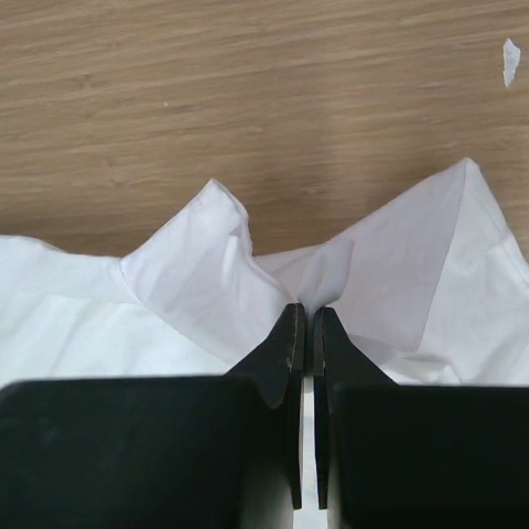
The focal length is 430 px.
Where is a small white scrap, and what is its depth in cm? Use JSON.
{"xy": [511, 52], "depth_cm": 27.0}
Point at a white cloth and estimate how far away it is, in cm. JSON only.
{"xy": [183, 305], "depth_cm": 23.3}
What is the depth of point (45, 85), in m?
0.343
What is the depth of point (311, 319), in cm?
13.3
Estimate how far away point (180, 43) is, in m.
0.317
